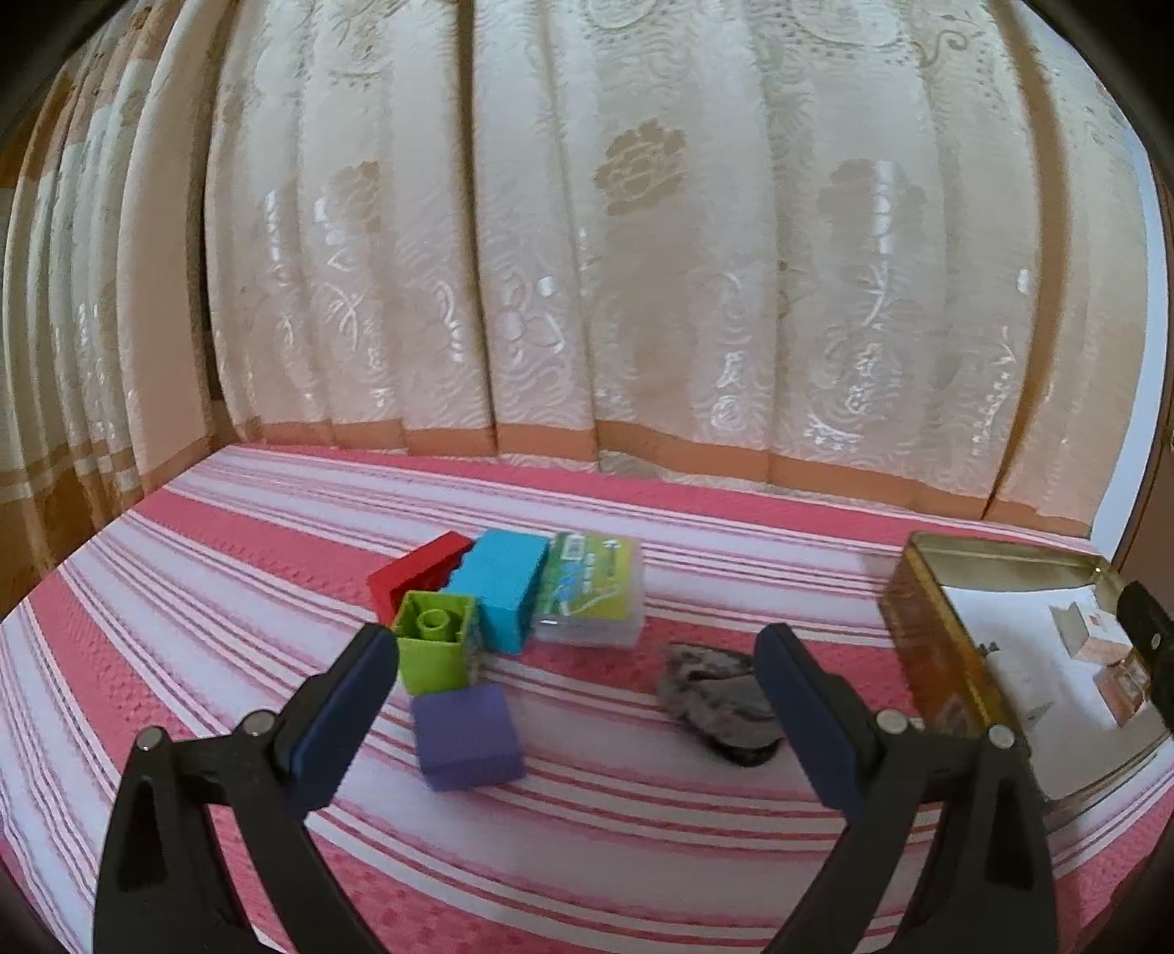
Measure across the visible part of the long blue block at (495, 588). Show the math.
Actual size ~ 4.4 cm
Opposite edges: (449, 577), (535, 598)
Apparent size = sqrt((535 - 449)**2 + (598 - 577)**2) = 89 px
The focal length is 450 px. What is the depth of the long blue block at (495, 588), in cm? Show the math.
Distance from the camera = focal length * actual size / apparent size = 450 * 4.4 / 89 = 22.2 cm
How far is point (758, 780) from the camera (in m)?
0.148
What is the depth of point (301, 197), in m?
0.298
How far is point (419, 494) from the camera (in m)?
0.358
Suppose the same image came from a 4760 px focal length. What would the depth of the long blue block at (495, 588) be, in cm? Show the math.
Distance from the camera = focal length * actual size / apparent size = 4760 * 4.4 / 89 = 235.3 cm
